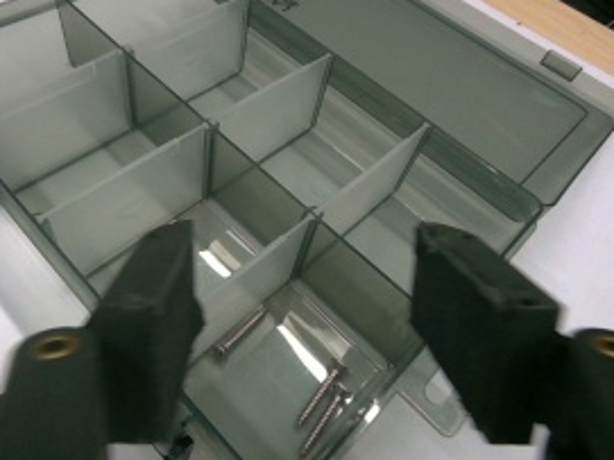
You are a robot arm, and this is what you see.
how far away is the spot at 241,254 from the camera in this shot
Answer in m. Somewhere near 0.184 m.
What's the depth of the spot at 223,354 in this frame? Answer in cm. About 16.0 cm from the camera.
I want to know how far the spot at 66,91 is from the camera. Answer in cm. 16.9 cm or so.
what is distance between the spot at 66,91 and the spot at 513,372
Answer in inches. 6.5 in
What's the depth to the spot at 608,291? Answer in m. Depth: 0.211 m.
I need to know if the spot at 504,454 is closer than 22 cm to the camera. Yes
